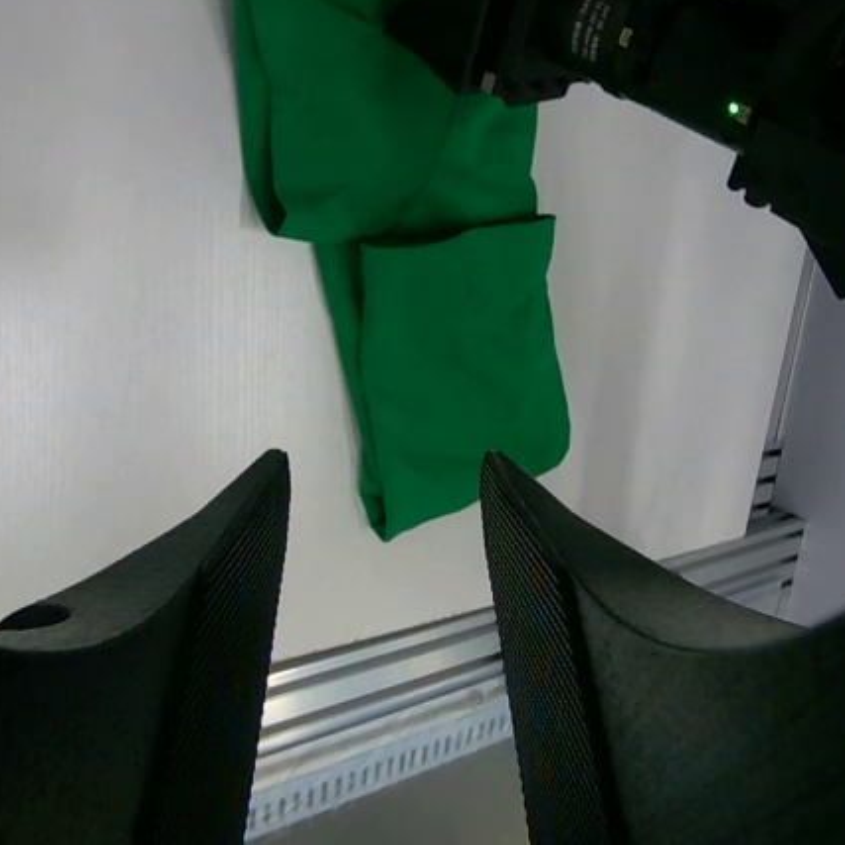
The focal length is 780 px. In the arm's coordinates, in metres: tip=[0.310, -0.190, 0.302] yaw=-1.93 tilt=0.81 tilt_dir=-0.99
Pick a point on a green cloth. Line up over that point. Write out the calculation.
Green cloth: pixel (400, 173)
Spot straight below the gripper: (78, 288)
Gap right in the picture ≈ 0.171 m
Gap up in the picture ≈ 0.056 m
Picture right, in the arm's axes = (cos(yaw), sin(yaw)) = (cos(-1.93), sin(-1.93)) = (-0.352, -0.936)
Picture up, in the arm's axes = (-sin(yaw), cos(yaw)) = (0.936, -0.352)
Move = gap right · picture right + gap up · picture up = 0.171 · (-0.352, -0.936) + 0.056 · (0.936, -0.352) = (-0.008, -0.180) m
Target = tip + move = (0.310, -0.190) + (-0.008, -0.180) = (0.302, -0.370) m
Distance to move = √((-0.008)² + (-0.180)²) = 0.180 m
Lined up before moving (within 0.02 m)? 0.180 ≥ 0.02, so no
